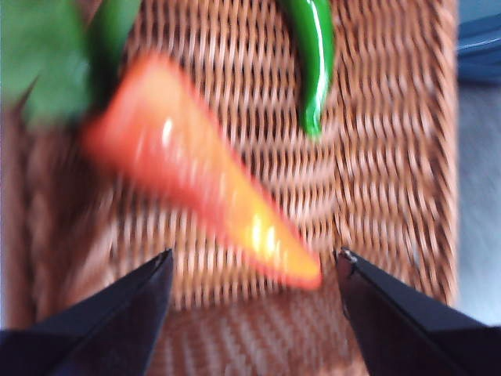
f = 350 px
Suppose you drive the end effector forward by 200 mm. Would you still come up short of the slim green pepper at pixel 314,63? Nope.
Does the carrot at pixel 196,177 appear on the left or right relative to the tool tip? left
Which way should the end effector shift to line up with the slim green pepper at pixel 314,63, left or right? right
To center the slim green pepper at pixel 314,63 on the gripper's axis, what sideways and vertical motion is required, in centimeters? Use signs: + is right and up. [3, 7]
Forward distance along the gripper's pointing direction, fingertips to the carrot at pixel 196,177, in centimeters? 1
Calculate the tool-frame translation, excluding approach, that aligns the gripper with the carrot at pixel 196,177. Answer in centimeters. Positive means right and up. [-2, 3]
